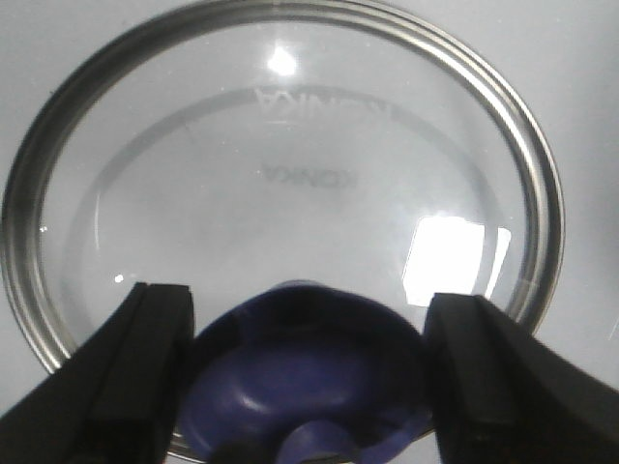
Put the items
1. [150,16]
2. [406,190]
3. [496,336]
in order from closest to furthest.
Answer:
[496,336], [150,16], [406,190]

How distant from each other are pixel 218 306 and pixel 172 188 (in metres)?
0.048

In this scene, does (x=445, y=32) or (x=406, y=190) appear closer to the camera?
(x=445, y=32)

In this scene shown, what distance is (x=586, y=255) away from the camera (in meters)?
0.179

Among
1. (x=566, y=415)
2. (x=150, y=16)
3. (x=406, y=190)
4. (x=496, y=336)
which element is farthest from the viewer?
(x=406, y=190)

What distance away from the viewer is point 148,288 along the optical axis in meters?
0.105

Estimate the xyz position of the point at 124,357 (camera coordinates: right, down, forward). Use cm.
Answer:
(-3.3, 2.6, 8.6)

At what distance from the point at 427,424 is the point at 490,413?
0.026 metres

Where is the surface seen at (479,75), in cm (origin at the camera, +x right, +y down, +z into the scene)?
(5.3, -4.3, 15.1)

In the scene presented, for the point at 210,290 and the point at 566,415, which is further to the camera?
the point at 210,290

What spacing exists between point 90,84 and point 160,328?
0.299 feet

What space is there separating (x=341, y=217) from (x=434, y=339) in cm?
7.6

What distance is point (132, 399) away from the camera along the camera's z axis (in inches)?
3.07

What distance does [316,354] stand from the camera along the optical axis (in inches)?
3.96

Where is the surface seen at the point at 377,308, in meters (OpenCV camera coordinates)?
(0.015, 0.021, 0.103)

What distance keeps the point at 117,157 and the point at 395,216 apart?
0.325ft

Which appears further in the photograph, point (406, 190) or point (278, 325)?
point (406, 190)

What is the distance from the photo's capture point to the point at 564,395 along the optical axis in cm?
7.6

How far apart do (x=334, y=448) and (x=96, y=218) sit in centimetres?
11.8

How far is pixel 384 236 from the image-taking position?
0.582 feet

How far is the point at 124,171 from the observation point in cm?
16.4

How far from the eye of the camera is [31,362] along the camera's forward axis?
0.591 ft

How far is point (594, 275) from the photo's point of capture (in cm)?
18.1
